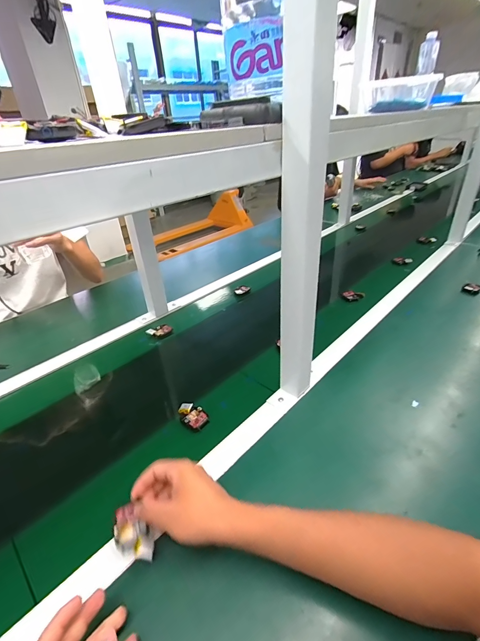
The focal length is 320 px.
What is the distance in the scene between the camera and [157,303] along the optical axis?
0.796m

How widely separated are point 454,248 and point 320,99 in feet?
2.852

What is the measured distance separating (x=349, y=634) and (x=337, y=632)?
0.036 feet

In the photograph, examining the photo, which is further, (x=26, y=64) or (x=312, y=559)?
(x=26, y=64)

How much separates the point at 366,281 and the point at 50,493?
1.320 meters

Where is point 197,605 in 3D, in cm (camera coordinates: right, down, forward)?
(-4.3, 28.5, 32.0)

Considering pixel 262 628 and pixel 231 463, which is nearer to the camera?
pixel 262 628

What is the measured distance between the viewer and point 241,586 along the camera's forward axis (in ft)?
1.087

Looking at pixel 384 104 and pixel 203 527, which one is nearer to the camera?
pixel 203 527

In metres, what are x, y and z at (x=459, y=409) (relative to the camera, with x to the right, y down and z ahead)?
(0.349, 0.142, 0.507)

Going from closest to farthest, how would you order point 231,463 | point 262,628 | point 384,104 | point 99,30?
1. point 262,628
2. point 231,463
3. point 99,30
4. point 384,104

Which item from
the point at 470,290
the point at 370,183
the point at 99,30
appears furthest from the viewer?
the point at 370,183

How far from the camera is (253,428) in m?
0.512

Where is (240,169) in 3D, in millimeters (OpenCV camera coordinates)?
(0, -164, 346)

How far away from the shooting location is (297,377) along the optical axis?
0.540m

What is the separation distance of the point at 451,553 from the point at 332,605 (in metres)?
0.127

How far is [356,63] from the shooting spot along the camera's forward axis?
1067mm

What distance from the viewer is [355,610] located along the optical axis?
1.016 feet

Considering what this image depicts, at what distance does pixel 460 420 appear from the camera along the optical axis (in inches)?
19.26

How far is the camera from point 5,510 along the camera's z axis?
3.464 feet

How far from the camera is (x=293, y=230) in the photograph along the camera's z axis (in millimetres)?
418

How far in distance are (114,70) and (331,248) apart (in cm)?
105.0

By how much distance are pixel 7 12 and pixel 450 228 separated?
97.13 inches
